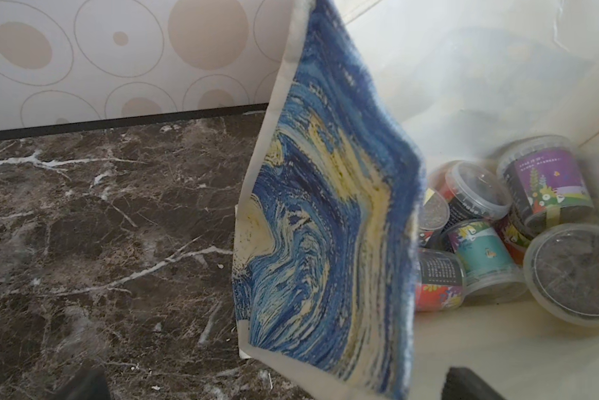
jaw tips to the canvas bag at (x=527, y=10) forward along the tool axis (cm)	22
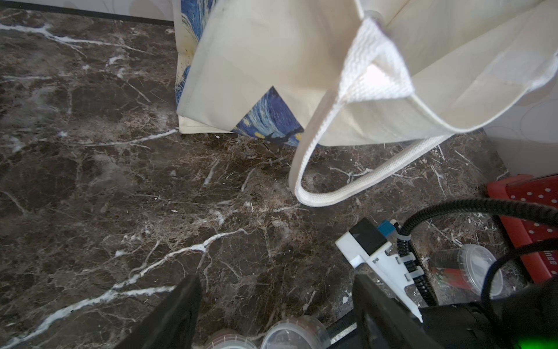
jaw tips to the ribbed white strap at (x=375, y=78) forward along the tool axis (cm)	3
